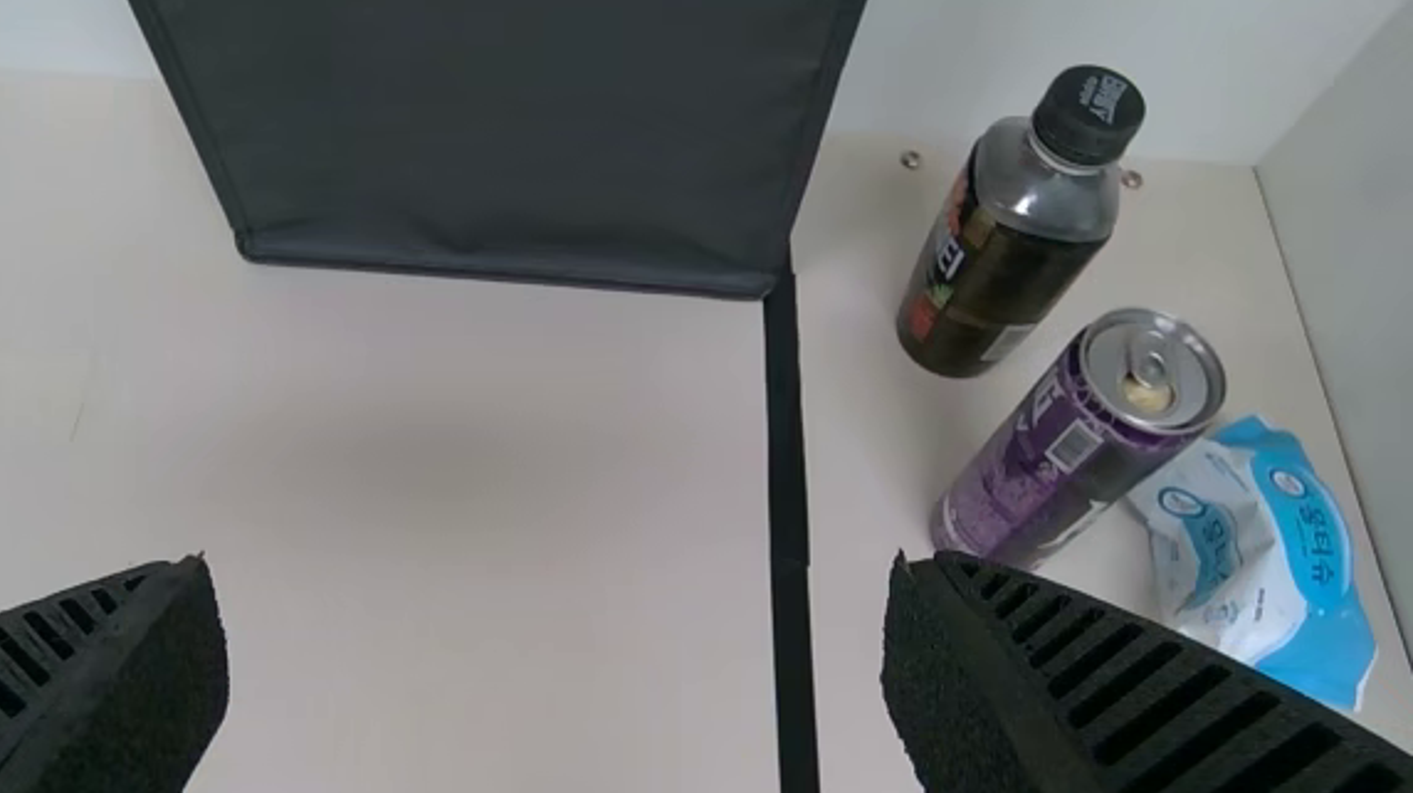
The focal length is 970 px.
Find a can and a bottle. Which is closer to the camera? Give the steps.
Can: at (1135, 386), depth ≈ 35.3 cm
Bottle: at (1026, 218), depth ≈ 42.3 cm
Depths: 35.3 < 42.3
Closer to the camera: can
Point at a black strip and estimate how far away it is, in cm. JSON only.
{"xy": [784, 396], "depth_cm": 51.8}
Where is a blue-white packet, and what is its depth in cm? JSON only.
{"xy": [1251, 547], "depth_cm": 42.4}
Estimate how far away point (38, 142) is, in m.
0.555
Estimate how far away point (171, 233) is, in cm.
53.4
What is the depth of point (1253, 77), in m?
0.566
